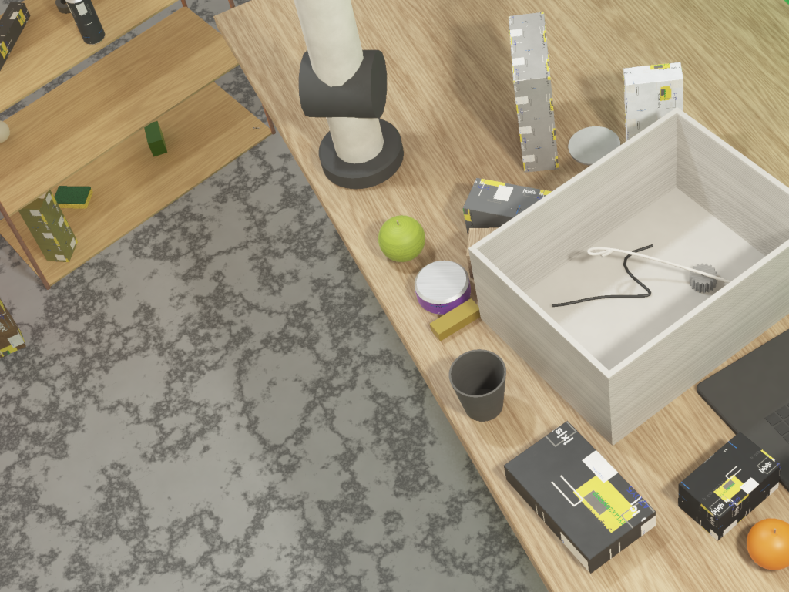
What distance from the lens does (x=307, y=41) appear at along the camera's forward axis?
2.07 m

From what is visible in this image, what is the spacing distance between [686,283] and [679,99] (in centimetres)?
29.6

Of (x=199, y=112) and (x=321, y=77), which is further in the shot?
(x=199, y=112)

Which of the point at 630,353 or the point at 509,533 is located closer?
the point at 630,353

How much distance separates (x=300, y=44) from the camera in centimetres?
250.9

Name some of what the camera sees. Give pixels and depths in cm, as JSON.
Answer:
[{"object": "gear", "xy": [702, 280], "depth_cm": 200.5}]

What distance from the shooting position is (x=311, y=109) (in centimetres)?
214.5

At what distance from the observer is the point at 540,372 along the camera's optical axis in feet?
6.45

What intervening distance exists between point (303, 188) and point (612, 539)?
1.96 m

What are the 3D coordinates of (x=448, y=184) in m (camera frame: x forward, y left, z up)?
(2.236, -0.089, 0.185)

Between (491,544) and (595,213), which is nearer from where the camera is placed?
(595,213)

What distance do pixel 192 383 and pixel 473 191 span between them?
131.0cm

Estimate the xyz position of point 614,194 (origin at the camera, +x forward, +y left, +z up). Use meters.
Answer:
(2.055, -0.336, 0.155)

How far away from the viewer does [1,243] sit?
3600mm

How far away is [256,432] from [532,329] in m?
1.34

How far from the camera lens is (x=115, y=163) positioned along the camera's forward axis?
12.176 ft

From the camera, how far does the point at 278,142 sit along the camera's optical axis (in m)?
3.67

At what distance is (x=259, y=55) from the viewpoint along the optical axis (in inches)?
98.77
